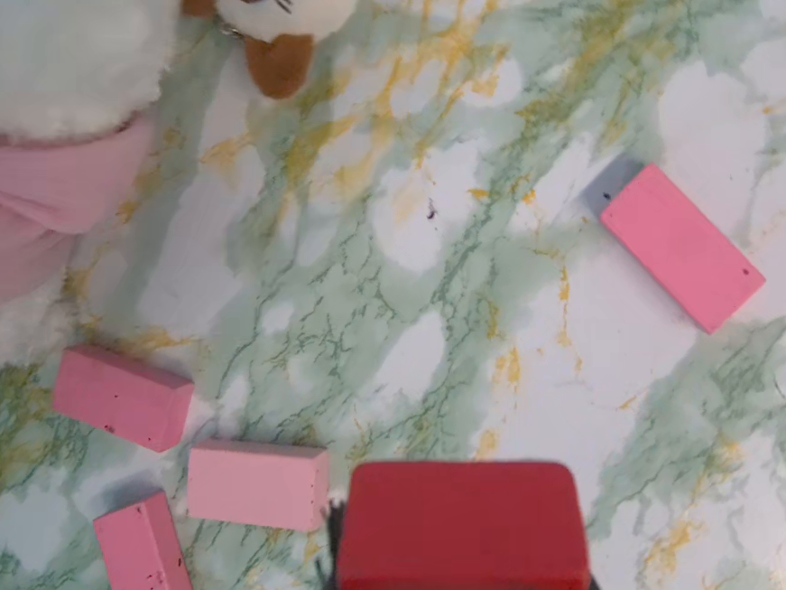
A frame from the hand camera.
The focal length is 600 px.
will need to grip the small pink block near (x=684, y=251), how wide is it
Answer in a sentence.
My estimate is 2.9 centimeters.

